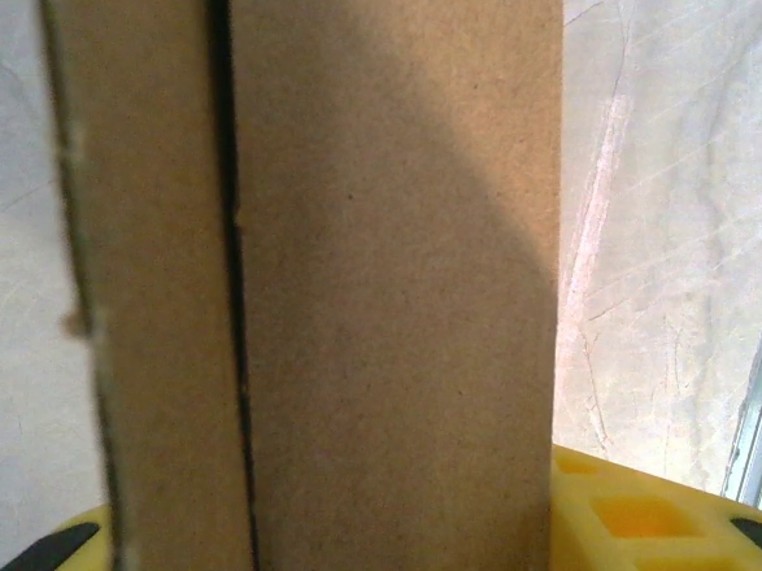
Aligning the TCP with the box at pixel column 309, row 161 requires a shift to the left.
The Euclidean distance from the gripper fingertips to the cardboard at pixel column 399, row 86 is 66 mm.
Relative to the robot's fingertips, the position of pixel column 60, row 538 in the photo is lower.
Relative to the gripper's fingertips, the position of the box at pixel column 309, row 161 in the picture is higher.
